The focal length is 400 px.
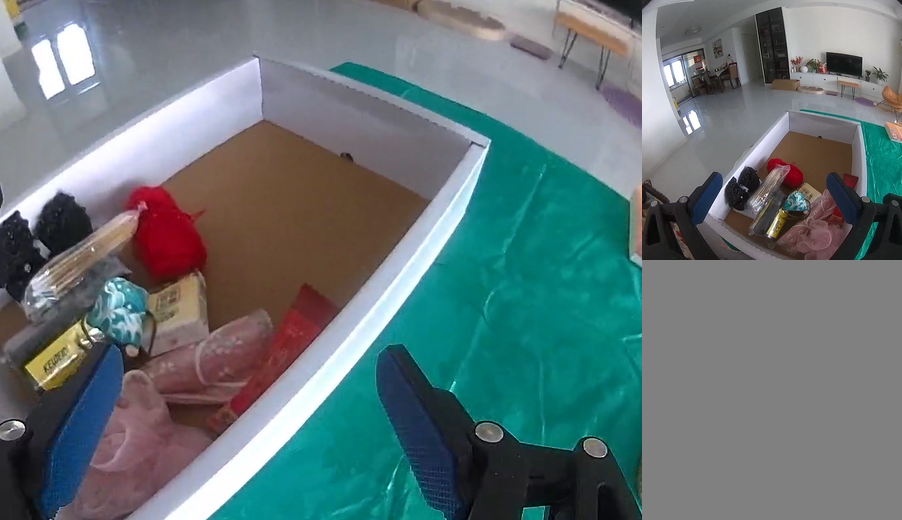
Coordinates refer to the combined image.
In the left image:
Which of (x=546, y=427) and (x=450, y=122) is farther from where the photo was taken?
(x=450, y=122)

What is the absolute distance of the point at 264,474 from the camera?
0.27 m

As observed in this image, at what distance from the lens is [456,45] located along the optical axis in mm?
2094

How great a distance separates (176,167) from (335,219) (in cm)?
20.4

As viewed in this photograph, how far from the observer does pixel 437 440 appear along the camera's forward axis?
7.5 cm

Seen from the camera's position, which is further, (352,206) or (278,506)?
(352,206)

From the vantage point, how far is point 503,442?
7.1cm

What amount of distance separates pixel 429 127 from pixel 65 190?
37.6 centimetres

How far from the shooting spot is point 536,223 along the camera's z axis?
44.6 cm

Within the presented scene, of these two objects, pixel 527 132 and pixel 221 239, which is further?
pixel 527 132

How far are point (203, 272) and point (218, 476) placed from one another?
228 mm

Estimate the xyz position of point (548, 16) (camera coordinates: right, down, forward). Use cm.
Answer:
(160.3, -154.2, 200.7)

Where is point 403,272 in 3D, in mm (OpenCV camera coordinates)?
(56, 9, 272)

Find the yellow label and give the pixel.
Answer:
(53, 356)

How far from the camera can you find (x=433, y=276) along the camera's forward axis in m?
0.40

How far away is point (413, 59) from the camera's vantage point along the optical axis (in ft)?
6.40

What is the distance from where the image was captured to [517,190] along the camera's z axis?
480 millimetres

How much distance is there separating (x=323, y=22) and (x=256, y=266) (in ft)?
8.07

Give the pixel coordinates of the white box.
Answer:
(383, 286)
